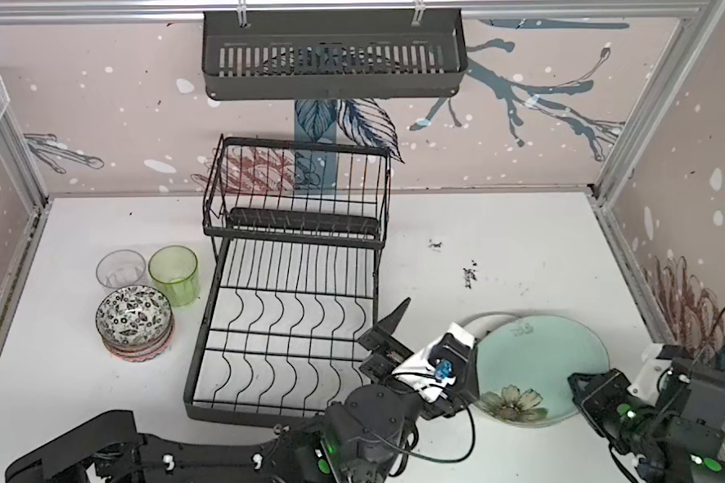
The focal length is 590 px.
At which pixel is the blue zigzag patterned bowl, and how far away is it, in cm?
(154, 356), 95.0 cm
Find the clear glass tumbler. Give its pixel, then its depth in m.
(129, 268), 1.057 m
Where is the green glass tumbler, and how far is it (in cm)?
(172, 266), 102.3 cm
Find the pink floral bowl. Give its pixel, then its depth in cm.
(140, 315), 99.1 cm
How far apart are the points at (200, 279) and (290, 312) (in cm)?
16.9
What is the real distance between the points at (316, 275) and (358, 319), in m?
0.116
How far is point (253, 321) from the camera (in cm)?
100.6
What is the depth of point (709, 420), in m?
0.615
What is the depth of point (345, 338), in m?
0.992
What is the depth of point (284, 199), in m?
0.959
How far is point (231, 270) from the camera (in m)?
1.081
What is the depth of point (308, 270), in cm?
108.0
